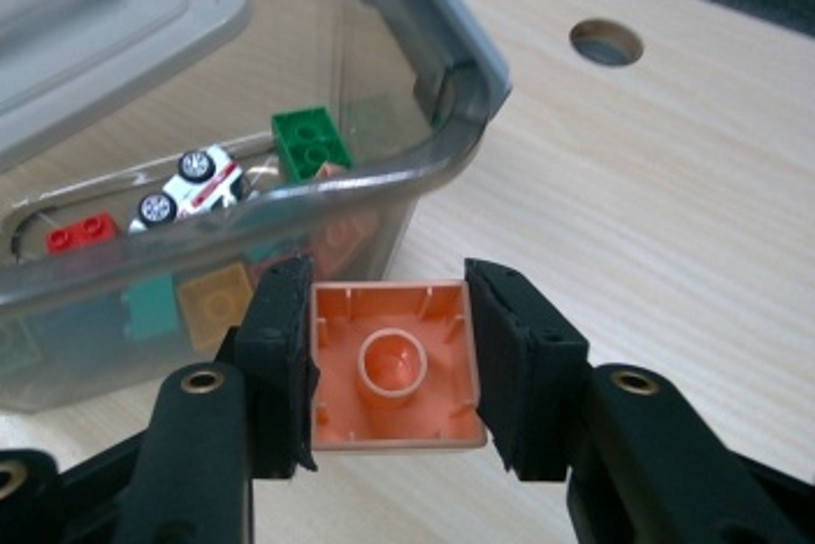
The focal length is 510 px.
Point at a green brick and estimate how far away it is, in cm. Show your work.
Position in the image: (309, 136)
Edges: (276, 152), (338, 131)
Span in pixels = sqrt((338 - 276)**2 + (152 - 131)**2) = 65 px
Real span ~ 3.5 cm
Distance = focal length * real span / span in pixels = 510 * 3.5 / 65 = 27.5 cm
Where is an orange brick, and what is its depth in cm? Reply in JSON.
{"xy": [393, 363], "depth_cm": 9.4}
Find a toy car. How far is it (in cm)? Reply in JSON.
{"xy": [189, 187], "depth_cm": 23.3}
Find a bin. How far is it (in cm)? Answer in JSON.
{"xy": [203, 294], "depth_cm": 16.8}
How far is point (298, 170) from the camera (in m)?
0.266
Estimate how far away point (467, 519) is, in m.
0.209
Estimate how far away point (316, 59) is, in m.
0.340
